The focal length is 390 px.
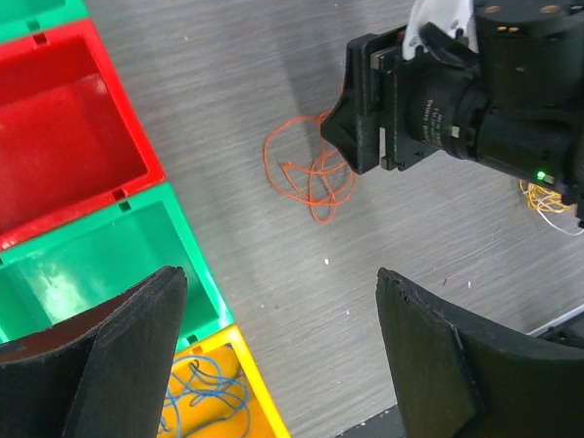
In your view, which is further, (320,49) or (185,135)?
(320,49)

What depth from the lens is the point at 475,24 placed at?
0.545 feet

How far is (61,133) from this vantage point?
32.3 cm

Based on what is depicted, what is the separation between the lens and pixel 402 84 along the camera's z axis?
24.9 centimetres

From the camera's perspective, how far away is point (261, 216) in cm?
38.0

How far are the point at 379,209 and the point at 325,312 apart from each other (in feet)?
0.408

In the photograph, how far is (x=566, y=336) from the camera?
0.483m

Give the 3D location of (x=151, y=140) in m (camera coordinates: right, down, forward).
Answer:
(-0.127, -0.071, 0.348)

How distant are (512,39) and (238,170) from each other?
0.258 m

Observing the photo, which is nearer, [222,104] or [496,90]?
[496,90]

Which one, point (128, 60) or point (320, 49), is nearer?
point (128, 60)

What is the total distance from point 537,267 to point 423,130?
341 mm

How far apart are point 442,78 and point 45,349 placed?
0.248 m

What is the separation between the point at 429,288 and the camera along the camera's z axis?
44.1 cm

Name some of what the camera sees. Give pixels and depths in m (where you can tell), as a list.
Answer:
- yellow cable [548,200]
- red bin [43,137]: 0.320 m

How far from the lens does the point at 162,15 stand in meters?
0.344

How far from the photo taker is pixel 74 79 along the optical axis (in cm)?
31.6

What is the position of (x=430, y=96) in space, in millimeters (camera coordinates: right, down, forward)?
(88, -78, 245)
